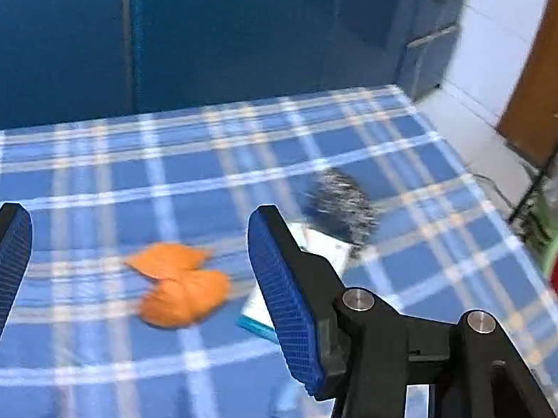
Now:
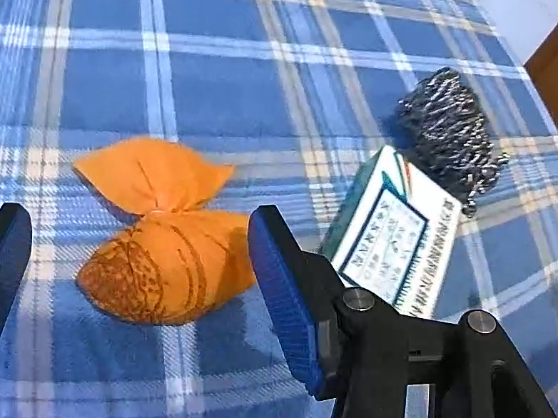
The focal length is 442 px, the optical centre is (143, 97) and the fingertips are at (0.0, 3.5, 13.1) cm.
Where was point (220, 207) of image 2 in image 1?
[208, 269]
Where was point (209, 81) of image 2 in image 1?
[194, 207]
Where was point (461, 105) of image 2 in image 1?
[339, 189]
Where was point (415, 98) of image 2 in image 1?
[313, 190]
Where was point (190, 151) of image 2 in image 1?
[187, 246]
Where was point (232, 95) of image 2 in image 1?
[208, 212]
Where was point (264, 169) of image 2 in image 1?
[228, 248]
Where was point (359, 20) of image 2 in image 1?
[291, 142]
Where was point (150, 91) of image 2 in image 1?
[162, 219]
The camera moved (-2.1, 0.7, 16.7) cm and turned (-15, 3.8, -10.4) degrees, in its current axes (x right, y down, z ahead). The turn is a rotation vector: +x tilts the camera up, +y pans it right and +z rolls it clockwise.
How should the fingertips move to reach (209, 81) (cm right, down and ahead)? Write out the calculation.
Same point in image 1: (194, 207)
Lens distortion: small
Corrected for the turn = (194, 207) rotated by (15, -3.8, 10.4) degrees = (154, 94)
Shift in x = 154 - 209 = -55 px
Pixels from centre = 154 - 143 = 11 px
Depth = (focal length * move right - pixels from centre * move ahead) / shift = (442 * (-2.1) - 11 * 16.7) / (-55) = (-928.2 - 183.7) / (-55) = -1111.9 / (-55) = 20.2 cm
Right of the camera = (x - centre x) * depth / focal length = (209 - 143) * 20.2 / 442 = 3.0 cm
Down from the camera = (y - centre y) * depth / focal length = (81 - 97) * 20.2 / 442 = -0.7 cm
Offset = (right, down, depth) - fingertips = (3.0, -0.7, 20.2) - (0.0, 3.5, 13.1) = (3.0, -4.2, 7.1) cm
Between the fingers? no
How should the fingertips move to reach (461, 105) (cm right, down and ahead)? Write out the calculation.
Same point in image 1: (339, 189)
Lens distortion: too large to triangulate
Estimated depth ~ 16.2 cm
Right of the camera ~ 14.4 cm
Down from the camera ~ 0.4 cm
Offset = (right, down, depth) - fingertips = (14.4, 0.4, 16.2) - (0.0, 3.5, 13.1) = (14.4, -3.1, 3.1) cm
Between the fingers? no
